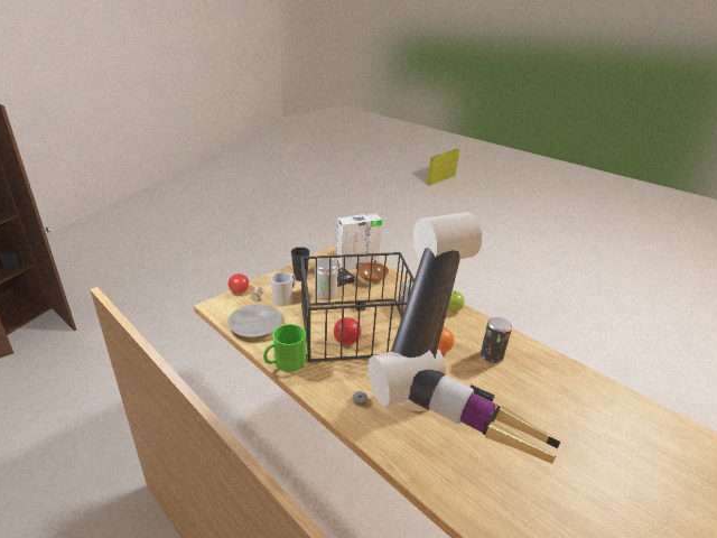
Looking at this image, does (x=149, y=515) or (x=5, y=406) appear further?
(x=5, y=406)

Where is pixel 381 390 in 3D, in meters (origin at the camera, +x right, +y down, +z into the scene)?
(0.042, 0.228, 0.899)

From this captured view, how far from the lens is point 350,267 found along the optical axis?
5.894 ft

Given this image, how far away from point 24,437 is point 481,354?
1850 mm

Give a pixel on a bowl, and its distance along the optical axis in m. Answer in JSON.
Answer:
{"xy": [375, 271], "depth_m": 1.788}

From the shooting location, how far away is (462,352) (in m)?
1.435

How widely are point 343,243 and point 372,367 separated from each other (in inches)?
33.89

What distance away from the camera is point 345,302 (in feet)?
5.276

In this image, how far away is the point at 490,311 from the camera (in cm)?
284.1

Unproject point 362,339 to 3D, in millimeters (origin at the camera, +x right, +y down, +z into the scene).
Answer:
(11, 215, 1461)

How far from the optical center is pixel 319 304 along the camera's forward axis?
1.593m

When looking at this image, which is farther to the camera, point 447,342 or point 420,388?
point 447,342

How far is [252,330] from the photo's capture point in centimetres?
146.1

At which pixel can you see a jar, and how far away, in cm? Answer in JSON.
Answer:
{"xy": [325, 278], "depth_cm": 158.0}

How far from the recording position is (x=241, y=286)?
5.229 feet

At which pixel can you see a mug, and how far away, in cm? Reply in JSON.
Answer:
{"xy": [282, 288], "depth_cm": 154.7}

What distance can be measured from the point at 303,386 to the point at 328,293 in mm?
386

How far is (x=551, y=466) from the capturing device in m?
1.114

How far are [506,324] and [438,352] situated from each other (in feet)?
0.870

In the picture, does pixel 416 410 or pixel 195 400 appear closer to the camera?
pixel 195 400

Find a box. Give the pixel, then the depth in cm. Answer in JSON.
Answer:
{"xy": [357, 239], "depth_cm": 174.6}
